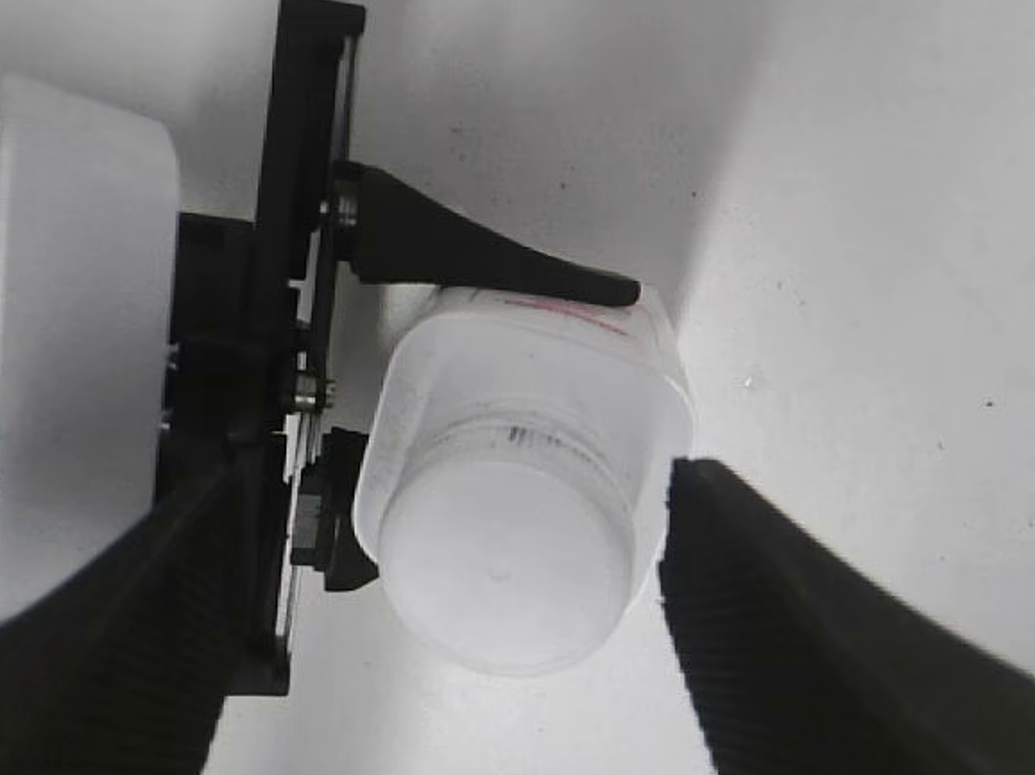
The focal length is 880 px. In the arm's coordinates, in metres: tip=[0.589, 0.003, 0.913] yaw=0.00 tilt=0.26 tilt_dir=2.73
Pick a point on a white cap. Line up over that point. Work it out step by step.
White cap: at (504, 550)
Where the gripper would land: (471, 497)
Gap right in the image ≈ 0.005 m
Gap up in the image ≈ -0.008 m
Image right, in the arm's axes = (cos(yaw), sin(yaw)) = (cos(0.00), sin(0.00)) = (1.000, 0.000)
Image up, in the arm's axes = (-sin(yaw), cos(yaw)) = (0.000, 1.000)
Move = gap right × image right + gap up × image up = 0.005 × (1.000, 0.000) + (-0.008) × (0.000, 1.000) = (0.005, -0.008) m
New position = tip + move = (0.589, 0.003) + (0.005, -0.008) = (0.594, -0.005) m
Distance to move = √(0.005² + (-0.008)²) = 0.009 m
Lined up already (within 0.02 m)? 0.009 < 0.02, so yes
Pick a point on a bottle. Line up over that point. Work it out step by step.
Bottle: at (536, 416)
Where the gripper would land: (471, 497)
Gap right in the image ≈ 0.008 m
Gap up in the image ≈ 0.008 m
Image right, in the arm's axes = (cos(yaw), sin(yaw)) = (cos(0.00), sin(0.00)) = (1.000, 0.000)
Image up, in the arm's axes = (-sin(yaw), cos(yaw)) = (0.000, 1.000)
Move = gap right × image right + gap up × image up = 0.008 × (1.000, 0.000) + 0.008 × (0.000, 1.000) = (0.008, 0.008) m
New position = tip + move = (0.589, 0.003) + (0.008, 0.008) = (0.597, 0.011) m
Distance to move = √(0.008² + 0.008²) = 0.011 m
Lined up already (within 0.02 m)? 0.011 < 0.02, so yes
